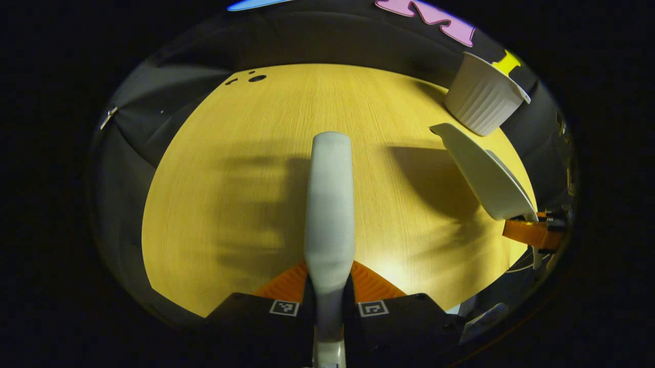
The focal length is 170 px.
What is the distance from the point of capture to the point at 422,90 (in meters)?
0.31

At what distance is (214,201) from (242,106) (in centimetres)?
20.6

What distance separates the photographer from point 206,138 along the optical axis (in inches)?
8.00

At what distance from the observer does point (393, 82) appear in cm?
31.2

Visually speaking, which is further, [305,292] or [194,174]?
[194,174]

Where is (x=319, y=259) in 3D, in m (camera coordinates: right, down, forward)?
(-0.005, 0.056, 0.101)

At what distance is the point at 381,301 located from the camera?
6.7 centimetres

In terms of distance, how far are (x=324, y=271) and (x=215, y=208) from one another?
14.7 cm

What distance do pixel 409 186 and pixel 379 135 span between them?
94 mm

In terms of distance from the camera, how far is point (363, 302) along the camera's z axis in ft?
0.23

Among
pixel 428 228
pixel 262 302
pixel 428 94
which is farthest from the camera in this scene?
pixel 428 94

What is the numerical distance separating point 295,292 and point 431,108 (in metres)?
0.42

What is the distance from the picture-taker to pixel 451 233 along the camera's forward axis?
0.16 meters

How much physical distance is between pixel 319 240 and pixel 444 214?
0.17 meters

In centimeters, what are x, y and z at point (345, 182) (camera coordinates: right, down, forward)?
(1.4, -0.4, 12.3)

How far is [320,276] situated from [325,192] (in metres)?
0.07

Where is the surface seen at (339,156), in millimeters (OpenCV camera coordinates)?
(10, -29, 131)

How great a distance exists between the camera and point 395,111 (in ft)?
0.81

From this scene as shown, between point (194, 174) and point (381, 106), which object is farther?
point (381, 106)

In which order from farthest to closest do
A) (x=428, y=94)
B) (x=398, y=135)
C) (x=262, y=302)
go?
1. (x=428, y=94)
2. (x=398, y=135)
3. (x=262, y=302)

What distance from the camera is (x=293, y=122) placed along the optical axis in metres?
0.22

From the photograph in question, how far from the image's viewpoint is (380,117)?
23.5cm

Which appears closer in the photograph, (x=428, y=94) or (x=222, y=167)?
(x=222, y=167)
